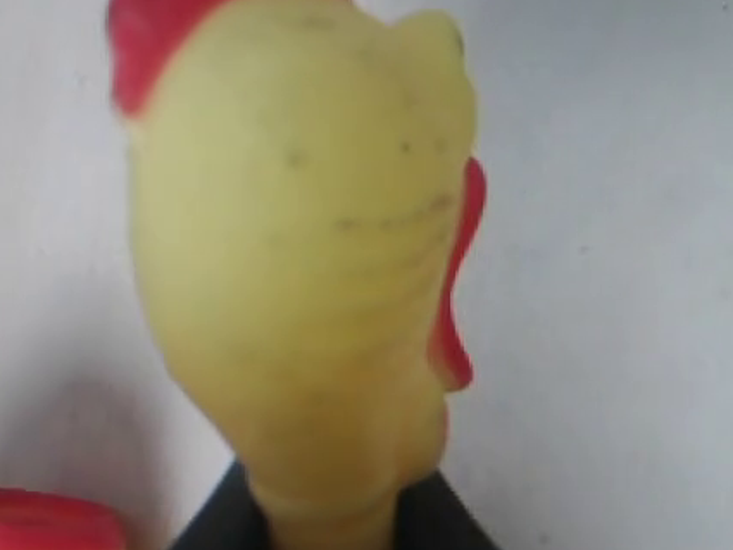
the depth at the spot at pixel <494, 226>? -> 215 millimetres
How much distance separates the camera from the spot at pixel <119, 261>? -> 242 millimetres
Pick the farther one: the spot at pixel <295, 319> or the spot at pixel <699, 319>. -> the spot at pixel <699, 319>
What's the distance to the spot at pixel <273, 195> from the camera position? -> 84 millimetres
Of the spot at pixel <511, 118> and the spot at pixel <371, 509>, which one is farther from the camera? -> the spot at pixel <511, 118>
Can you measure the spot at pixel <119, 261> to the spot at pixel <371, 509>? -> 165 millimetres
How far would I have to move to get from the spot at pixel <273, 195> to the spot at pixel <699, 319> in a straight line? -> 147 millimetres
